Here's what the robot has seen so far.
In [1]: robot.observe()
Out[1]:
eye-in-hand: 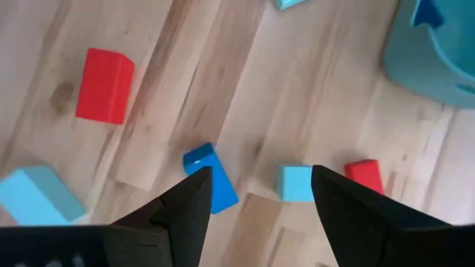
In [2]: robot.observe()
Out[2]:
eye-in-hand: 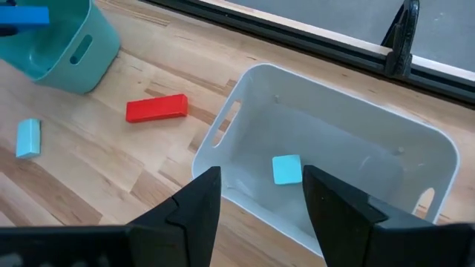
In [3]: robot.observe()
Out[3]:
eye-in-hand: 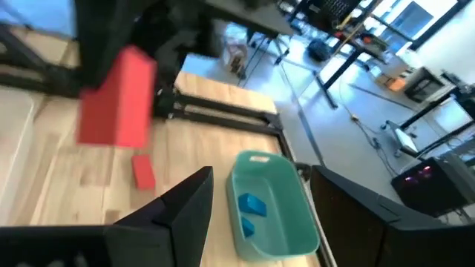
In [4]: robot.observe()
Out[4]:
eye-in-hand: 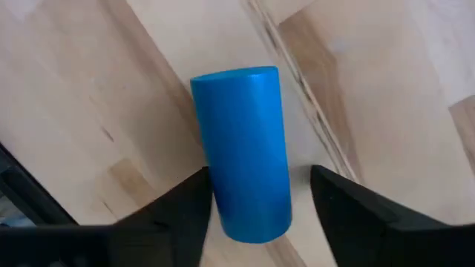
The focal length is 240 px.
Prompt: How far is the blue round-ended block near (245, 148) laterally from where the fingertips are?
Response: left 0.4 inches

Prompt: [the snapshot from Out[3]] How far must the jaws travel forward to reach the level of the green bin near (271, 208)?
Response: 13.5 inches

